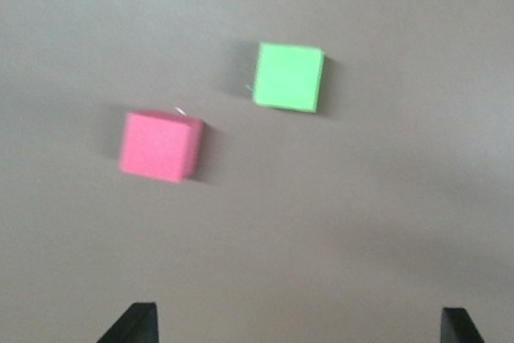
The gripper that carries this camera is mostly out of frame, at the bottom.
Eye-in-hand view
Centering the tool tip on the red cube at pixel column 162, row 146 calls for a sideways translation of 15.7 cm to the left.
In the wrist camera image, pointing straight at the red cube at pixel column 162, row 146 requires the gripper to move up.
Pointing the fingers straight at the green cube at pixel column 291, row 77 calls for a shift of 2.9 cm to the left and 10.5 cm up.
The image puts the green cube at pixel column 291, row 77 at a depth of 47.2 cm.
